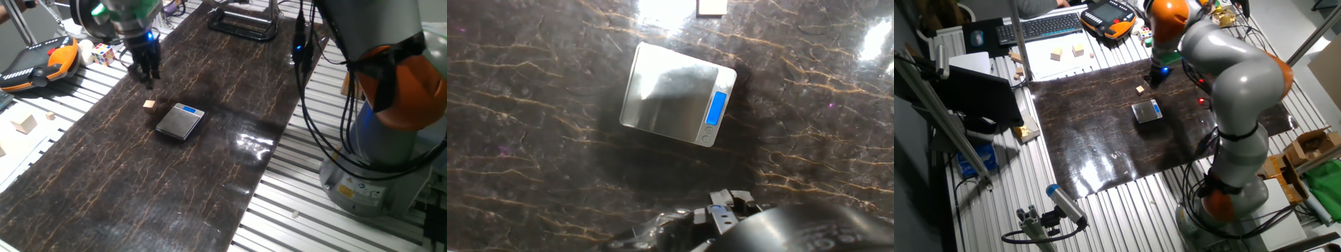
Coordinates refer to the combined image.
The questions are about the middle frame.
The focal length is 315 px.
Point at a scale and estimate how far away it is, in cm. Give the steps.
Position in the image: (678, 94)
Endpoints: (628, 82), (725, 107)
Span in pixels = sqrt((725 - 628)^2 + (107 - 82)^2) = 100 px
Real span: about 12.9 cm
Distance from the camera = focal length * real span / span in pixels = 315 * 12.9 / 100 = 40.6 cm
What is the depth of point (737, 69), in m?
0.40
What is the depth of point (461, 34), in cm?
37.3
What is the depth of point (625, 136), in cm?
41.7
